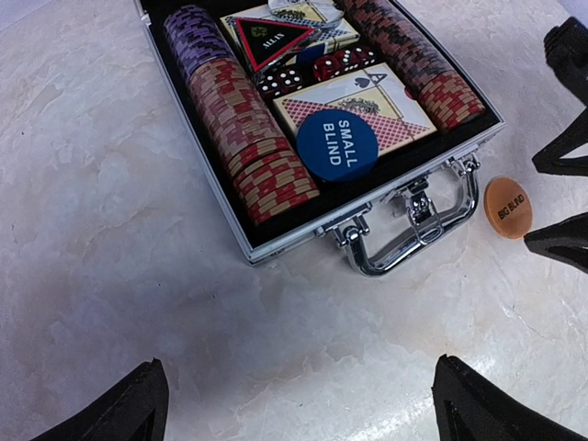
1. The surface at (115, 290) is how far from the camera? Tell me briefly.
About 17.8 cm from the camera.
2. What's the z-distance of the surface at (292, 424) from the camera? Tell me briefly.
Around 16.3 cm.
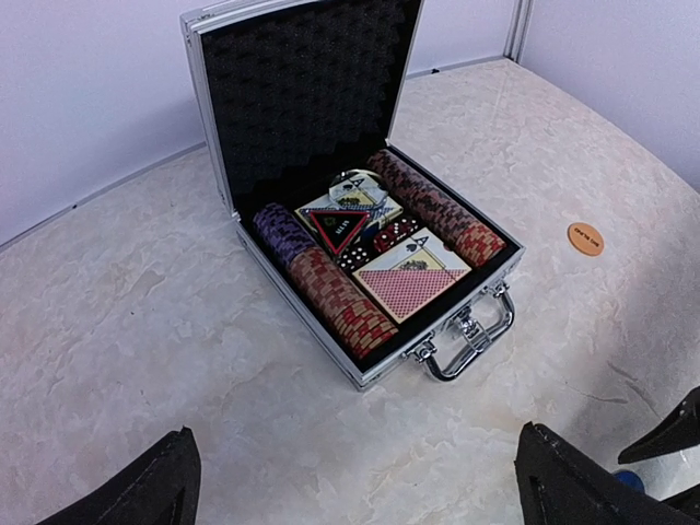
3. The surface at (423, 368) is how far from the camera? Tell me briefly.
About 31.1 cm from the camera.
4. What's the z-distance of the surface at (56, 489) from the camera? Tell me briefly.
Around 22.9 cm.
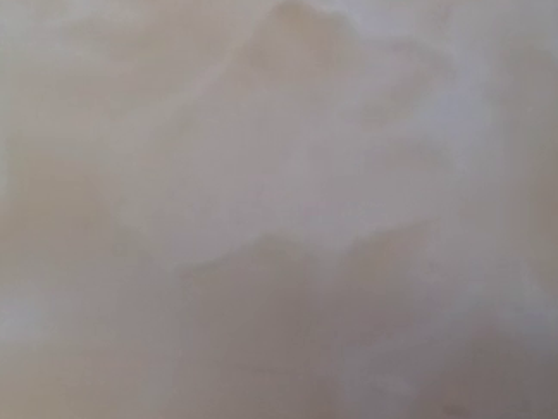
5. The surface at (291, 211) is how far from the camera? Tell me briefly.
About 10.2 cm from the camera.
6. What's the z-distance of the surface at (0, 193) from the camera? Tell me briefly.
Around 10.4 cm.
